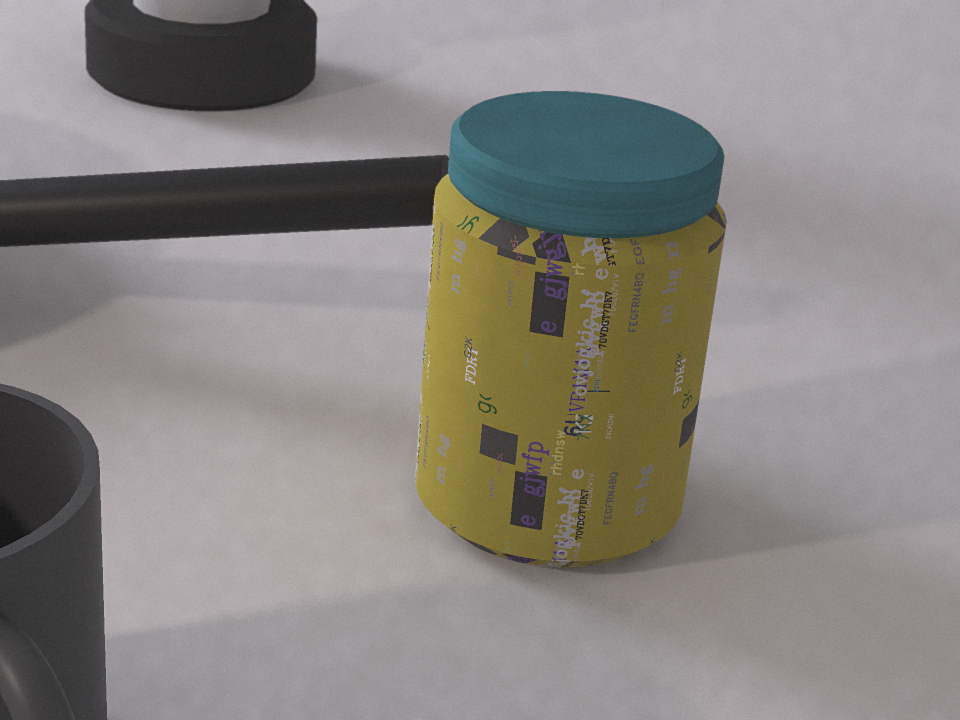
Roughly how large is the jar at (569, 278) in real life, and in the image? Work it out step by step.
Real size: about 13.0 cm
Endpoints: (526, 563), (598, 94)
Size in the image = sqrt((598 - 526)^2 + (563 - 94)^2) = 474 px
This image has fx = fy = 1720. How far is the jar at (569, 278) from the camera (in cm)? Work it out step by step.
Distance = focal length * real size / size in the image = 1720 * 13.0 / 474 = 47.2 cm
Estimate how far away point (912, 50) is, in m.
0.946
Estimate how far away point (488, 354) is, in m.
0.442
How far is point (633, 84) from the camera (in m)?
0.855
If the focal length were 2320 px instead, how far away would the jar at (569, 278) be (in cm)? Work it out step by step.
Distance = focal length * real size / size in the image = 2320 * 13.0 / 474 = 63.6 cm
